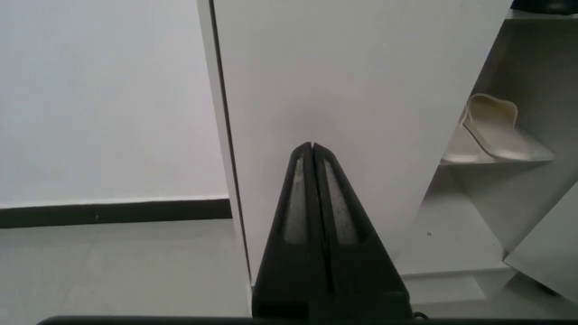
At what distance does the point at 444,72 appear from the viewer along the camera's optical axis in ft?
0.825

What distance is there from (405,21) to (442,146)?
5.60 inches

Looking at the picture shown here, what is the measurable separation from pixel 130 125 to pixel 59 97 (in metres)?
0.121

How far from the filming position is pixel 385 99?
263 mm

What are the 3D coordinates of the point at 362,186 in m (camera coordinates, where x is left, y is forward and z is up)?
(-0.084, 0.331, -0.023)

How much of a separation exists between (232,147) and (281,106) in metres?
0.061

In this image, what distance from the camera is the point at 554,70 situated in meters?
0.423

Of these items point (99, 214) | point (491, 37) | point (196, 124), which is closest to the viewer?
point (491, 37)

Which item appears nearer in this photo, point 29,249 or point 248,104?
point 248,104

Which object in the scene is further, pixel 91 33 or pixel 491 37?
pixel 91 33

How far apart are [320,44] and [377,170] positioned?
5.97 inches

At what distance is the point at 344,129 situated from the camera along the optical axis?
27.9 centimetres

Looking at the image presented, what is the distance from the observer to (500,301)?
60.0cm

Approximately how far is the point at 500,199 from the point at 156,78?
646 millimetres

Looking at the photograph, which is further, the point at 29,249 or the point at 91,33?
the point at 29,249

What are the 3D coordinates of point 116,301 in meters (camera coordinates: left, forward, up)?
(0.343, 0.590, -0.272)

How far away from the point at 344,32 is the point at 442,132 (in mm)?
148

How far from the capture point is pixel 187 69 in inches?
19.55

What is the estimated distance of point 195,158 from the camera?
617mm

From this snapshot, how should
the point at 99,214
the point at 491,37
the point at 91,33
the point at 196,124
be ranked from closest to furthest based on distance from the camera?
the point at 491,37
the point at 91,33
the point at 196,124
the point at 99,214

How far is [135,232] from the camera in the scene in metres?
0.703

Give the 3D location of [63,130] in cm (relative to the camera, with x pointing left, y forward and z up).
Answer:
(42.5, 56.0, 6.8)

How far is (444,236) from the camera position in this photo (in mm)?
551
